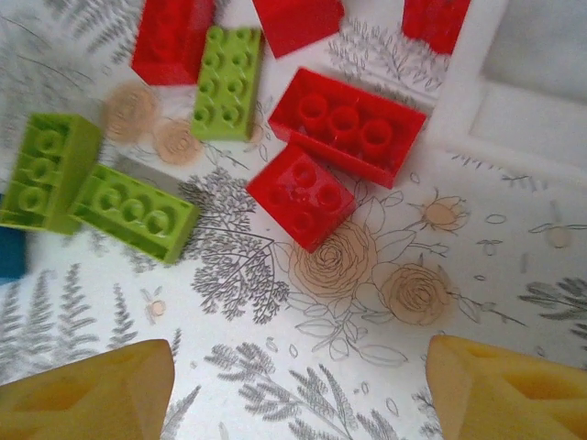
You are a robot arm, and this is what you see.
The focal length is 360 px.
[request] What length does the green lego @ <233, 52> have? (Unit: millimetres) Digits only.
[reply] 61
[request] what depth is the blue lego @ <13, 243> at
(Unit: millimetres) Digits only.
[reply] 194
[request] How much jaw opening does the green lego @ <233, 52> require? (Unit: millimetres) Digits only.
[reply] 31
